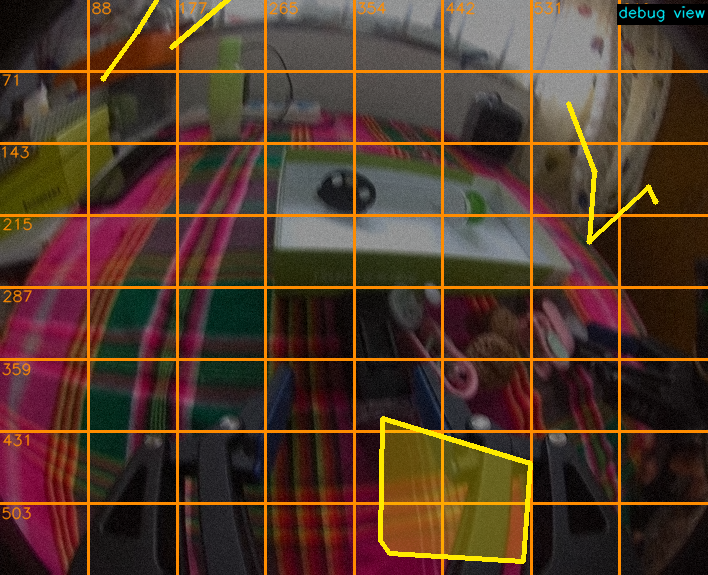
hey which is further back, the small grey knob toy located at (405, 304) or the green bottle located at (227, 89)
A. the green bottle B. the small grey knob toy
A

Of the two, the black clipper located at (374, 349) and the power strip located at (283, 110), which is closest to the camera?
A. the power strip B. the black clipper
B

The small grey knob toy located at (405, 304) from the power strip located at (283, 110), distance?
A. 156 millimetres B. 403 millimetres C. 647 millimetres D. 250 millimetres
B

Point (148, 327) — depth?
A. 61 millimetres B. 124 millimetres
B

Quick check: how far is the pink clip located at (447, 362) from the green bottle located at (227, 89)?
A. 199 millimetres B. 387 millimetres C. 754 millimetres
B

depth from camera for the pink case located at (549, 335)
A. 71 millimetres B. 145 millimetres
B

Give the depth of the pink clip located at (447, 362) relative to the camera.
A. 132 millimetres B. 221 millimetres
A

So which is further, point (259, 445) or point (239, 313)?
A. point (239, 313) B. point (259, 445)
A

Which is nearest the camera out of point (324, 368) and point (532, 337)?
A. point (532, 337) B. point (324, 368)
B

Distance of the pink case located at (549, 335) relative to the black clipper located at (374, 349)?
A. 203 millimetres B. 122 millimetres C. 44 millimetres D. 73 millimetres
B

